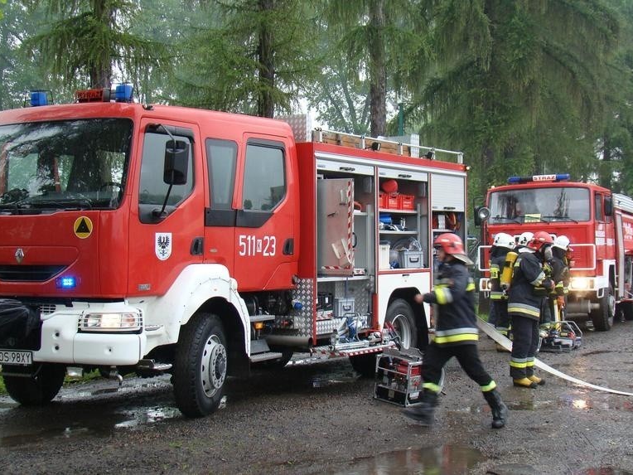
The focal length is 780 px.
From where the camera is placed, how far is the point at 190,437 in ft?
21.9

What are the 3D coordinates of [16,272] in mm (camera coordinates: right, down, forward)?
(-2635, 306, 6858)

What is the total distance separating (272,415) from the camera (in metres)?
7.64

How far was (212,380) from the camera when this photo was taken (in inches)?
291

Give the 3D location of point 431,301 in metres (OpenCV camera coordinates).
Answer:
(1.04, 0.58, 7.06)

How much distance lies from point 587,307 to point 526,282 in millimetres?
6807

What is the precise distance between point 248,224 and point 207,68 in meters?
4.96

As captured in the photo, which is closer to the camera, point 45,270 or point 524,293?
point 45,270

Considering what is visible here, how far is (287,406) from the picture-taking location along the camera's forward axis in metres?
8.12

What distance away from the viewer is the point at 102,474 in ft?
18.4

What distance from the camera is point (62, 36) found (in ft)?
35.4

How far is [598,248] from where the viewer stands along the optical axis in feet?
50.0

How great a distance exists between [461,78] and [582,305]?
25.9 feet

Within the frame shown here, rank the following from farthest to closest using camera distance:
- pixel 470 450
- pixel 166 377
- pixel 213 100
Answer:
1. pixel 213 100
2. pixel 166 377
3. pixel 470 450

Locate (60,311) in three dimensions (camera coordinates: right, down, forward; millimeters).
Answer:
(-2182, 627, 6632)

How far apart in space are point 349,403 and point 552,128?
15391 mm

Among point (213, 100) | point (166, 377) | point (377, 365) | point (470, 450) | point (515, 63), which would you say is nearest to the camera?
point (470, 450)

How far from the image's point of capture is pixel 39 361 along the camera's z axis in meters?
6.62

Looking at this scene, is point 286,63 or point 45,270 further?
point 286,63

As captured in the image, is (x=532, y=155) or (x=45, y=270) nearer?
(x=45, y=270)

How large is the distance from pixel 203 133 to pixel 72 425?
3.00 metres

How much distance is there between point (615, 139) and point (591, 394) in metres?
22.9

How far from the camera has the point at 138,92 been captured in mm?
11627
